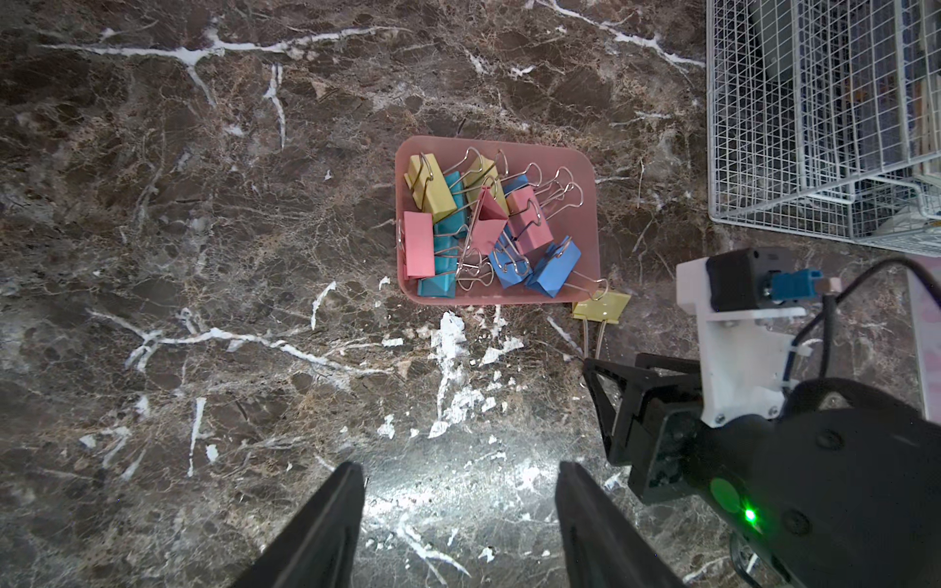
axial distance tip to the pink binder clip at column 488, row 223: 21.3 centimetres
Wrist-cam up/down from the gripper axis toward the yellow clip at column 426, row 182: up
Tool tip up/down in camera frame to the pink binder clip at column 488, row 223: up
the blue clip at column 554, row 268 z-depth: 29.8 centimetres
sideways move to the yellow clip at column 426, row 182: 2.8 centimetres to the left
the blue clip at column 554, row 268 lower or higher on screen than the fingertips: higher
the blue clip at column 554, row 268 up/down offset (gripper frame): 2.8 centimetres down
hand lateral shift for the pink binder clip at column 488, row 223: 2.4 centimetres to the right
